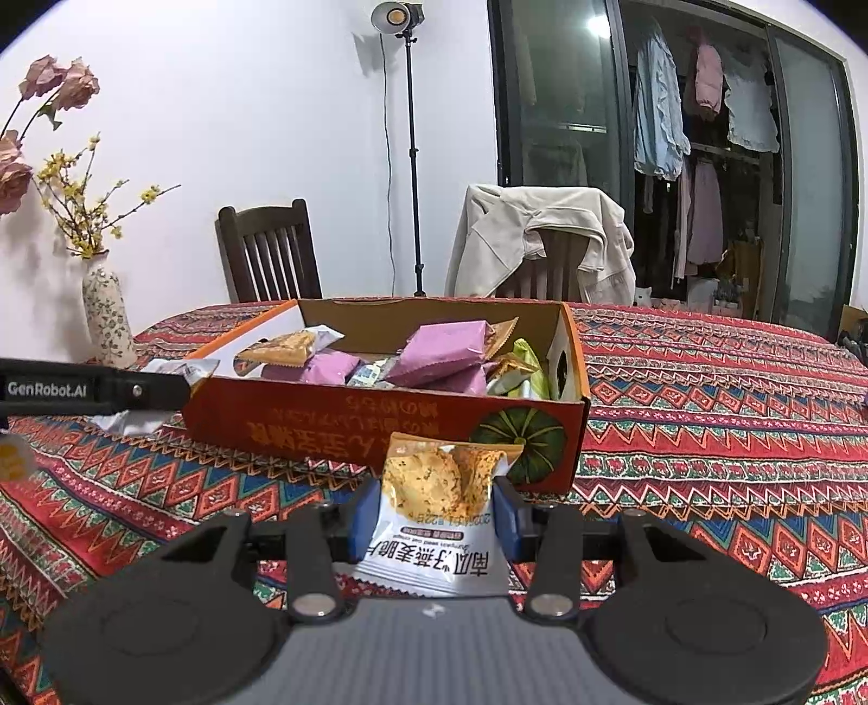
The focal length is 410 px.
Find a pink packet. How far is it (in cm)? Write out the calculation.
Pixel: (438, 351)
Endpoints: (394, 365), (485, 333)
Size in pixels = √((485 − 394)² + (365 − 333)²) = 96 px
True size ≈ 7.0 cm
Distance = focal length × true size / size in pixels = 410 × 7.0 / 96 = 29.9 cm
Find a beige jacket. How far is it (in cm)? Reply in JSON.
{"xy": [502, 221], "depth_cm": 112.7}
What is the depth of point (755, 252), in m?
2.688
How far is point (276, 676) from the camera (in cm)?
3.9
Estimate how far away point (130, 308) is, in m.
0.630
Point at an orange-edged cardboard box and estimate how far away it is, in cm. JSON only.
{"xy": [287, 420], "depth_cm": 27.2}
